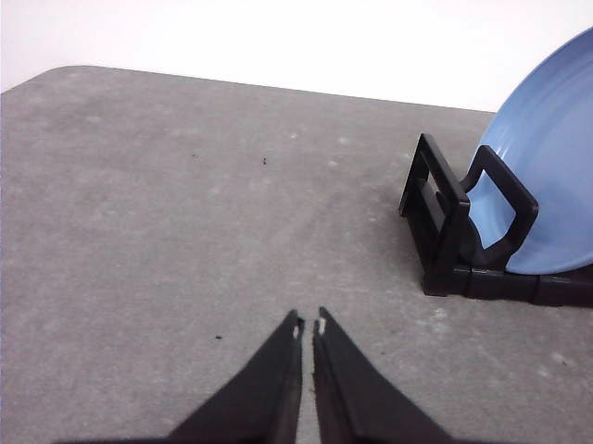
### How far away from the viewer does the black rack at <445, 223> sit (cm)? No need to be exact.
29 cm

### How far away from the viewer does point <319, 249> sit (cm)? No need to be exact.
34 cm

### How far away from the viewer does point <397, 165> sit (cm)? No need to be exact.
50 cm

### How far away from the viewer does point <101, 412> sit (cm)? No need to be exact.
21 cm

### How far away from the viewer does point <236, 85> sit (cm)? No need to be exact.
69 cm

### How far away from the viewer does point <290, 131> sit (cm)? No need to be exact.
55 cm

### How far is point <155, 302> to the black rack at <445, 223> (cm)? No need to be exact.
20 cm

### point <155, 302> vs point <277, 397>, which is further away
point <155, 302>

